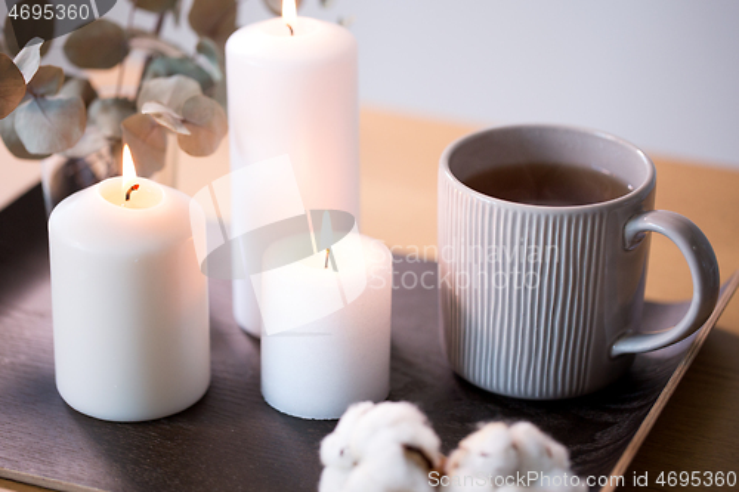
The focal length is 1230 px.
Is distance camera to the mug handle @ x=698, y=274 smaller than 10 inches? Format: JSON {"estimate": false}
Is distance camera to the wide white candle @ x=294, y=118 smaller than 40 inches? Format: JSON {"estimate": true}
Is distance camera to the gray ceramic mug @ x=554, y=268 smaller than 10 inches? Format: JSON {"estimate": false}
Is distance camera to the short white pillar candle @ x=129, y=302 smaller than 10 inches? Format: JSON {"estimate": false}
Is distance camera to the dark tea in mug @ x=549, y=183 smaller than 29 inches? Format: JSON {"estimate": true}
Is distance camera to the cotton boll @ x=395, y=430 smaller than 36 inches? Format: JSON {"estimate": true}
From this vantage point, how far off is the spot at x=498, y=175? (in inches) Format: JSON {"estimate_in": 22.6}
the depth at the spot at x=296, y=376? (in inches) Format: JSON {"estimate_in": 20.9}
